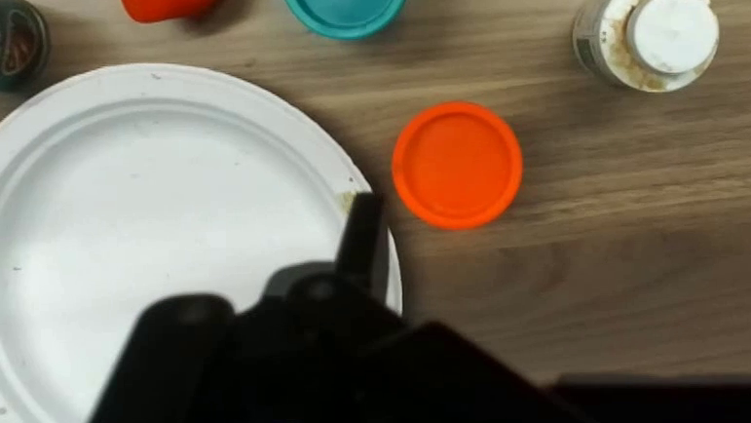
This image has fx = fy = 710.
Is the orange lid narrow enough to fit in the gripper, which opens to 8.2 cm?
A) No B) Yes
B
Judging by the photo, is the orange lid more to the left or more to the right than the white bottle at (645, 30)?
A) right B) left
B
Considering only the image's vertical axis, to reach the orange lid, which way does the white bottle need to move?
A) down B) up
A
